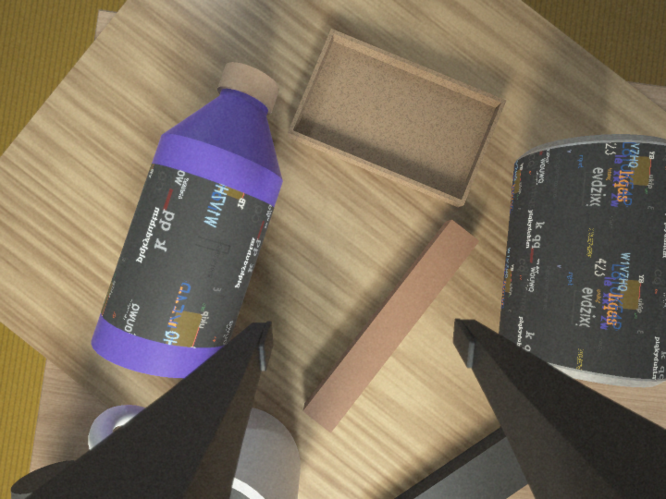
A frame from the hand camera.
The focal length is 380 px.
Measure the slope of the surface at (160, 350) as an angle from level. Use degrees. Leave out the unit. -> 20
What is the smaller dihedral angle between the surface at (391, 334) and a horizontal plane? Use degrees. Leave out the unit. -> 0
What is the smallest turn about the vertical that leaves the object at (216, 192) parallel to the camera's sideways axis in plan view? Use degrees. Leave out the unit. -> 72
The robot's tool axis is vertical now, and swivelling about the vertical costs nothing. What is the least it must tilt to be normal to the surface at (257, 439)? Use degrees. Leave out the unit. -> 89
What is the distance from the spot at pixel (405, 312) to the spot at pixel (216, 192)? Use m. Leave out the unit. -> 0.125
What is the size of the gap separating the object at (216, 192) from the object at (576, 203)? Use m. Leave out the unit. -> 0.125
